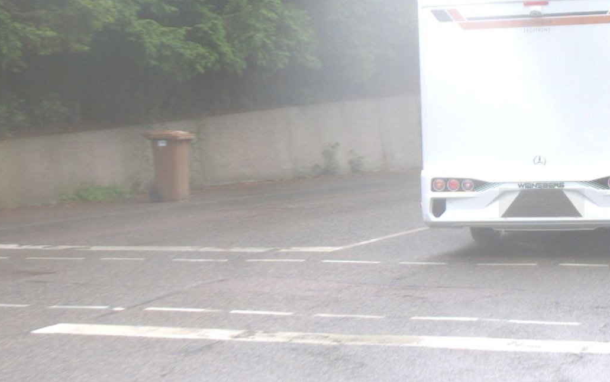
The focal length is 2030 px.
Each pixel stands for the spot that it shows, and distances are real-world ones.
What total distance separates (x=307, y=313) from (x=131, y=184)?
13904mm

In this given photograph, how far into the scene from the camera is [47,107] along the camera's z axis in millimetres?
27313

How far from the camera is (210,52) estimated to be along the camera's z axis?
2771cm

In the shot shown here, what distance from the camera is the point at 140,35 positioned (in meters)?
27.0

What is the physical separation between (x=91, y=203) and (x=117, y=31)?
2607 mm

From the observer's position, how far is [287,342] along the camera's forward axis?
1268cm

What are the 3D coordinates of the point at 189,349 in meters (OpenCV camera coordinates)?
(-0.70, 0.94, 12.18)

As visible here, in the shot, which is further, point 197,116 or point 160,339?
point 197,116

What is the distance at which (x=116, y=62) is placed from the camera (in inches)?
1111

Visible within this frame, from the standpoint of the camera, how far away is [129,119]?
2935 cm

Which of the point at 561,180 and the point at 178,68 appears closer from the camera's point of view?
the point at 561,180

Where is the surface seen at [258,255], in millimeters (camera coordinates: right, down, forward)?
(-445, 614, 19561)

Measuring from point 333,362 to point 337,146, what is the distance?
2238 centimetres

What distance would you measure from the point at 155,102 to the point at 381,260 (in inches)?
478

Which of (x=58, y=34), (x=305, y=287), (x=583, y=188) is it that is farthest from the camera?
(x=58, y=34)

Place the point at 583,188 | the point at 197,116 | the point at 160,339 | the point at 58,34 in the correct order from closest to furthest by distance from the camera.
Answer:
the point at 160,339, the point at 583,188, the point at 58,34, the point at 197,116

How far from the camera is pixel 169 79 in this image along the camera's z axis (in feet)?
98.1

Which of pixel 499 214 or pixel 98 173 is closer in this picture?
pixel 499 214

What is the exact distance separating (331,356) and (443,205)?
20.6 feet

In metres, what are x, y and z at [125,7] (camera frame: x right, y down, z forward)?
(-2.28, -2.30, 25.62)

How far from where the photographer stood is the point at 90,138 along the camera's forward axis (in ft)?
90.5

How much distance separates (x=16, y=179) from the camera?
1017 inches

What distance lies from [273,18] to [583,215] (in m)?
11.9
